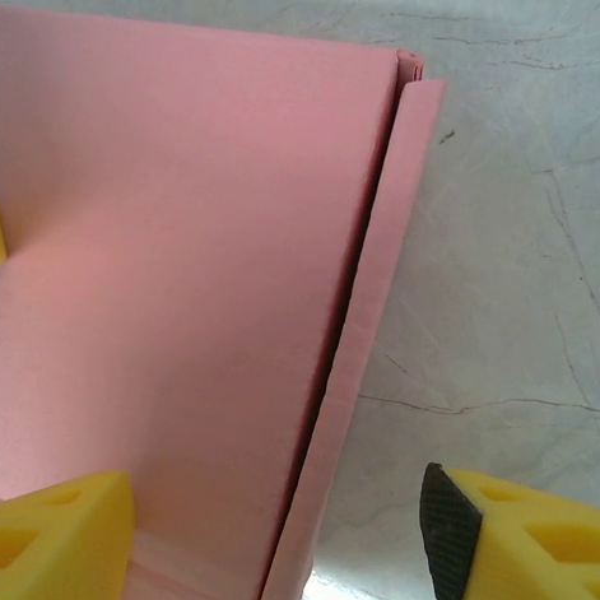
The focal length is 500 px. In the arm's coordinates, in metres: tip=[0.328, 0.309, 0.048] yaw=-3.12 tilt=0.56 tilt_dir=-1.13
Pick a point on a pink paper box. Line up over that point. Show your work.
Pink paper box: at (204, 187)
Spot straight below the gripper: (278, 496)
Gap right in the picture ≈ -0.011 m
Gap up in the picture ≈ 0.057 m
Picture right, in the arm's axes = (cos(yaw), sin(yaw)) = (cos(-3.12), sin(-3.12)) = (-1.000, -0.022)
Picture up, in the arm's axes = (-sin(yaw), cos(yaw)) = (0.022, -1.000)
Move = gap right * picture right + gap up * picture up = -0.011 * (-1.000, -0.022) + 0.057 * (0.022, -1.000) = (0.012, -0.057) m
Target = tip + move = (0.328, 0.309) + (0.012, -0.057) = (0.340, 0.252) m
Distance to move = sqrt(0.012^2 + (-0.057)^2) = 0.058 m
Lined up to begin with (within 0.02 m)? 0.058 >= 0.02, so no
